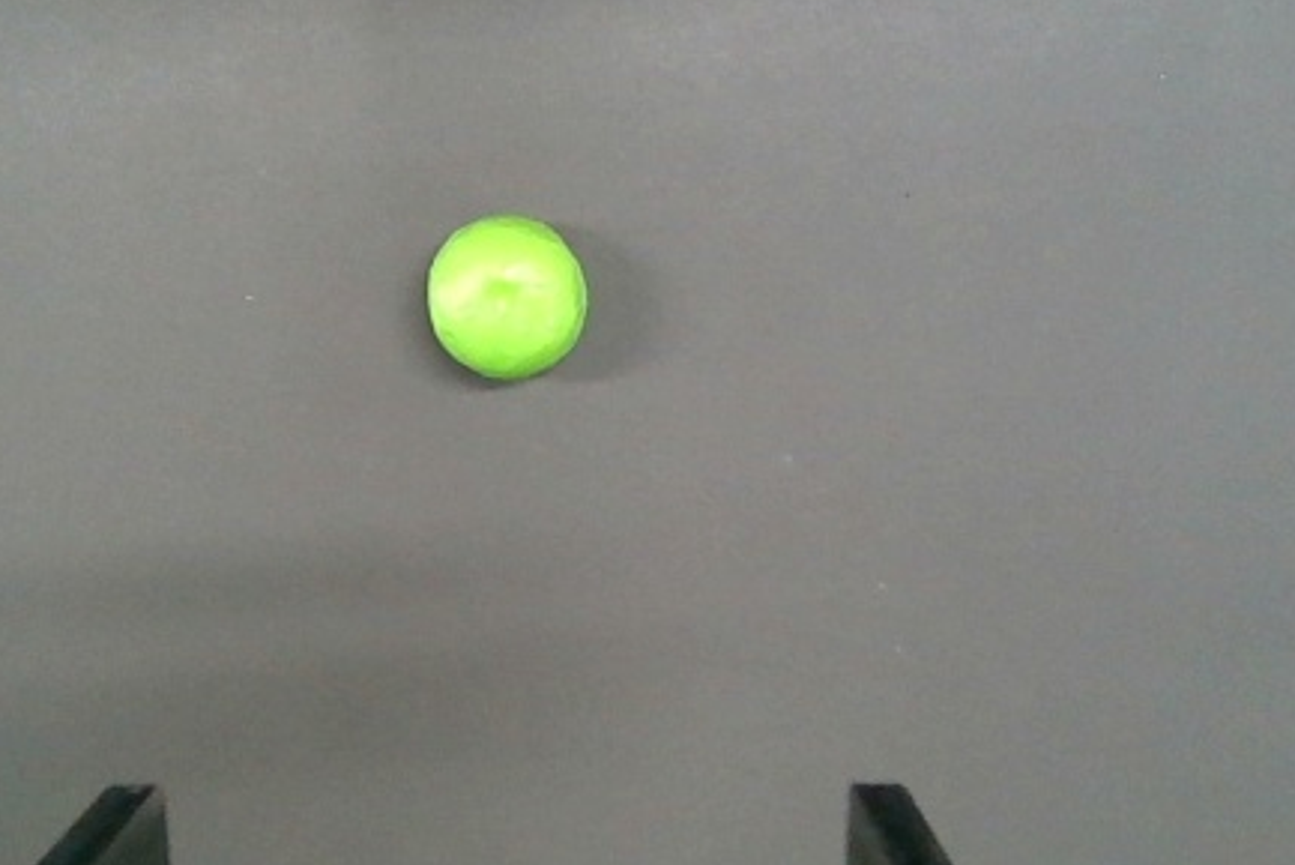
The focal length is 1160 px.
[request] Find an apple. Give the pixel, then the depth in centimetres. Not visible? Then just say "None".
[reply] column 506, row 294, 52.8 centimeters
